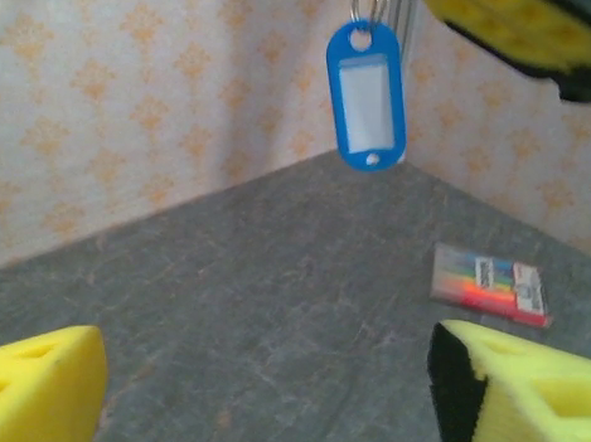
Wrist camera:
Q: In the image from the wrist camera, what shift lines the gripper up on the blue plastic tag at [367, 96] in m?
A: Go 0.030 meters to the right and 0.026 meters up.
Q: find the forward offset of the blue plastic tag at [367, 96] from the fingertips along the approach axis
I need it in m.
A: Estimated 0.073 meters.
